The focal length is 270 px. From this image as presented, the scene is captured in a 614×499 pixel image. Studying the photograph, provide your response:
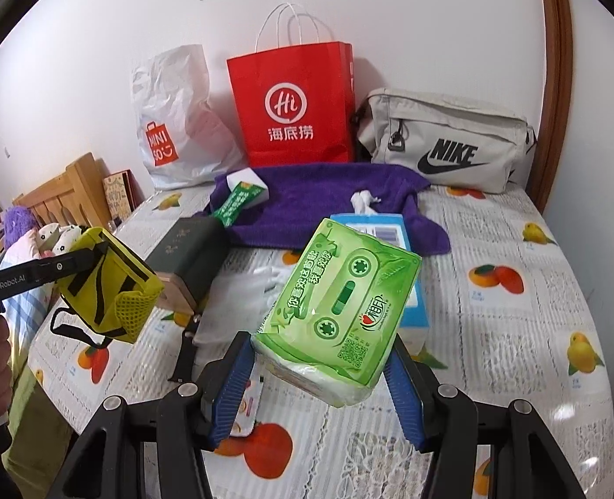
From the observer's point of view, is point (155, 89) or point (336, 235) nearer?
point (336, 235)

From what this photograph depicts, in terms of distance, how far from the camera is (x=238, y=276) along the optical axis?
35.0 cm

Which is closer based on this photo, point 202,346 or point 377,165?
point 202,346

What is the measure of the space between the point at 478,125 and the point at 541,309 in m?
0.354

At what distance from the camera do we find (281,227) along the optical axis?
1.165 ft

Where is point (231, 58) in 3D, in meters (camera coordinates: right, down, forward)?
(-0.154, -0.387, 0.431)

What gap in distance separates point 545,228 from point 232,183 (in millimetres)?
597

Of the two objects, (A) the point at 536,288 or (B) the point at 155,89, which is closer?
(A) the point at 536,288

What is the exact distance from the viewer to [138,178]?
32.37 inches

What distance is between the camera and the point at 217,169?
22.04 inches

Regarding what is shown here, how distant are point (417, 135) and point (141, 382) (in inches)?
22.32

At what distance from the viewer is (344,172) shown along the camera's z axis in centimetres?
49.8

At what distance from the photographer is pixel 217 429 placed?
0.064 meters

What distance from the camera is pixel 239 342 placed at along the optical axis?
0.342 ft

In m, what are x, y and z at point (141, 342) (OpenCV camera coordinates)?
(-0.208, 0.112, 0.276)

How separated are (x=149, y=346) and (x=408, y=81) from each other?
680mm

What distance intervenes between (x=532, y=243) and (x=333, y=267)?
1.363ft

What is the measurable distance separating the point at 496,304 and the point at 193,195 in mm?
589

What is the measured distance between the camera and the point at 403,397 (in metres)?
0.079

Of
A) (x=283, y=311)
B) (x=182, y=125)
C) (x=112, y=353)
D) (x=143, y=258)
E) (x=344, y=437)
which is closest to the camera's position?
(x=283, y=311)

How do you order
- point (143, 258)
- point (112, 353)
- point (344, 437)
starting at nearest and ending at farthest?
1. point (344, 437)
2. point (112, 353)
3. point (143, 258)

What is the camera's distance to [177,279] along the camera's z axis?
27.4 cm

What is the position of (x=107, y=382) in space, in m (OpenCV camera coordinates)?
(-0.246, 0.154, 0.230)
